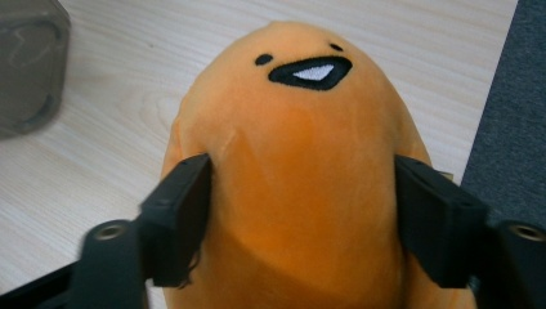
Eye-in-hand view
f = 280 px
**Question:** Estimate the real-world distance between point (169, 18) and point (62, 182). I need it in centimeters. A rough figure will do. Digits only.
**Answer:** 16

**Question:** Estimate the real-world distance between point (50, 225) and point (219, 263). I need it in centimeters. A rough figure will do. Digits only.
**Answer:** 17

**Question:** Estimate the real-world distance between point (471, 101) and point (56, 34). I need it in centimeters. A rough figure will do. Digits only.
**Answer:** 33

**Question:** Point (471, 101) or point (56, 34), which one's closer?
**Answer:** point (471, 101)

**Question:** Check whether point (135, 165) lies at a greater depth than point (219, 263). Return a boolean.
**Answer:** True

